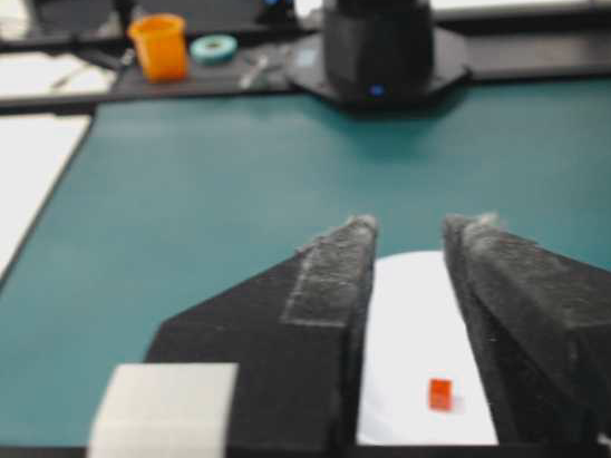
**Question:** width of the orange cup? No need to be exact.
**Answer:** 0.06 meters or so.

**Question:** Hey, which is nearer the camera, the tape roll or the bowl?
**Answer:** The closer one is the bowl.

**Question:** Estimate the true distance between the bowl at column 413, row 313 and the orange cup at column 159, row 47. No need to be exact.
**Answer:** approx 0.47 meters

